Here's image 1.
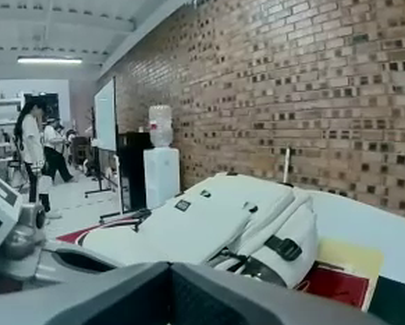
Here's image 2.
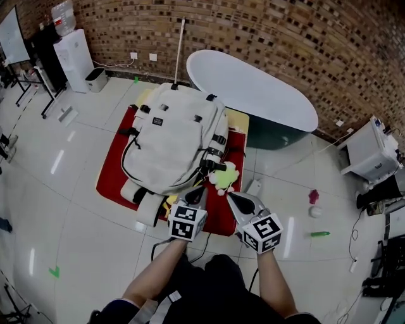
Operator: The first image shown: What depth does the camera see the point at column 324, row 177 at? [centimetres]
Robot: 124.8cm
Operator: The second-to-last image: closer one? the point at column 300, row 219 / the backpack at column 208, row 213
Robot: The point at column 300, row 219
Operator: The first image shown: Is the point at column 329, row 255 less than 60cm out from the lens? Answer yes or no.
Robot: Yes
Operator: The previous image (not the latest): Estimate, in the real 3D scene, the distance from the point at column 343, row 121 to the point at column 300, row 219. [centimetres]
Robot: 107.4cm
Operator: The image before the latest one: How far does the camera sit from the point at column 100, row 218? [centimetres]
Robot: 240.4cm
